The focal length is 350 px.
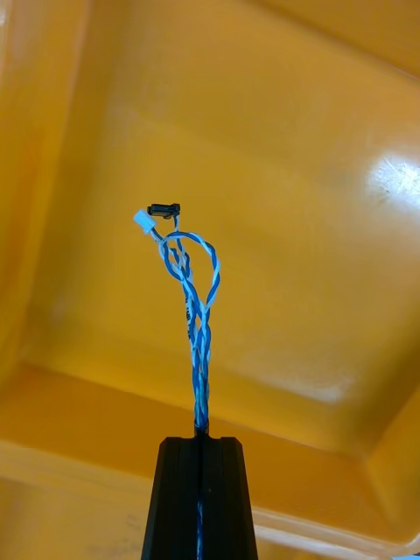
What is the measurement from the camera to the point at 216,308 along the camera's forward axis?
242 millimetres

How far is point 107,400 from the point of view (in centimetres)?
25.8

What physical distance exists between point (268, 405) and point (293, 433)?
0.038m

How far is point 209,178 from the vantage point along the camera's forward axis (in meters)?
0.210

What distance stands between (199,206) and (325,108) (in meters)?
0.092

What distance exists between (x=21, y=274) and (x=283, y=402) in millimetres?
213

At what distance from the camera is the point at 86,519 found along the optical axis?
0.323 meters

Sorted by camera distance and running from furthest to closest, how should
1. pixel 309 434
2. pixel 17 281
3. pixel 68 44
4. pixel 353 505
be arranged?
pixel 309 434, pixel 353 505, pixel 17 281, pixel 68 44

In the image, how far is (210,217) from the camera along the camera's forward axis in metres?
0.219

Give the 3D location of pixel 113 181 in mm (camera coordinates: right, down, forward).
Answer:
(-55, -60, 211)

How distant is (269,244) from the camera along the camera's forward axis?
0.226 metres

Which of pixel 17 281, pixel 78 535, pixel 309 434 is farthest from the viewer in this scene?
pixel 78 535

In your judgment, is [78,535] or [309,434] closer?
[309,434]

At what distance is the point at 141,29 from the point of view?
0.598 ft

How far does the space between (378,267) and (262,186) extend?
0.097 m

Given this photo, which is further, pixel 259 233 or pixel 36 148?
pixel 259 233

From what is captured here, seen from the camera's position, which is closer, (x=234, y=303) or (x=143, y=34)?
(x=143, y=34)

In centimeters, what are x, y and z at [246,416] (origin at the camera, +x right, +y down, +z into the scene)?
(3.5, 11.0, 27.8)

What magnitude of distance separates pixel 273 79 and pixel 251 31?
26 mm

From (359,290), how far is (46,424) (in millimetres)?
228

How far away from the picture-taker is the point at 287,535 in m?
0.231

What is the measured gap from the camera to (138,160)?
0.206 metres

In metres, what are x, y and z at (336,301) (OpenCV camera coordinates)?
(0.093, 0.015, 0.240)
